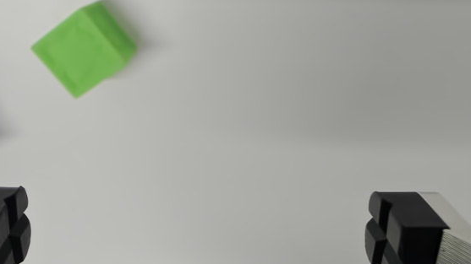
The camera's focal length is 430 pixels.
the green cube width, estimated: 7.2 centimeters.
